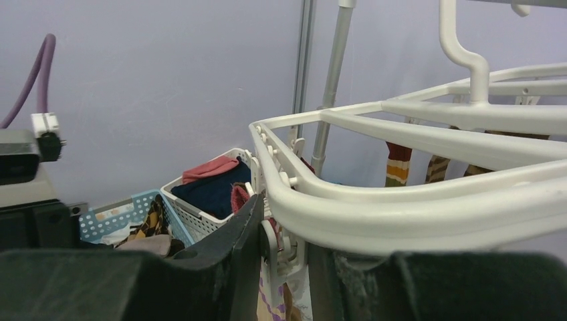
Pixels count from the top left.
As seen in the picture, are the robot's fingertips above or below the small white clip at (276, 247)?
above
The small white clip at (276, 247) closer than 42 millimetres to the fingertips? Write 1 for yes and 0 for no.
1
